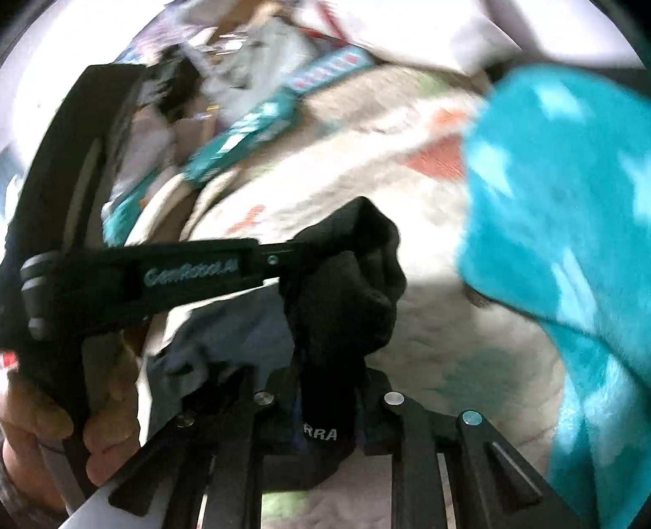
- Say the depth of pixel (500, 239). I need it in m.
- About 0.166 meters
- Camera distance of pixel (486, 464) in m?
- About 0.045 meters
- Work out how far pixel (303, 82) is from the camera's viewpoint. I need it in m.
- About 0.523 meters
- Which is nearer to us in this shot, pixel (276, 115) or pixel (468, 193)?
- Pixel (468, 193)
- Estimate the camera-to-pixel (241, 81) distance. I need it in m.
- About 0.638 meters
